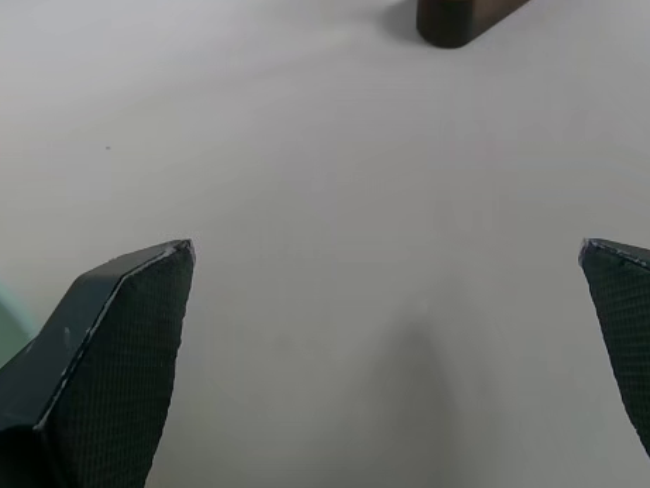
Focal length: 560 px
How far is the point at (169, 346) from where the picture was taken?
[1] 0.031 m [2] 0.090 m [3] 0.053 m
[2]
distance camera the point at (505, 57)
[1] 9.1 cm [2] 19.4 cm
[2]
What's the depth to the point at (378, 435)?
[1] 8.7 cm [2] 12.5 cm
[2]
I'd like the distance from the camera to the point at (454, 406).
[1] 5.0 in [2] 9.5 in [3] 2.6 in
[1]
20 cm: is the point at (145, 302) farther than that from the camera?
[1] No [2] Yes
[1]
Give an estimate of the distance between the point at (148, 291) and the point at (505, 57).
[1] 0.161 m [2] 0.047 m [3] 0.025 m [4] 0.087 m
[1]
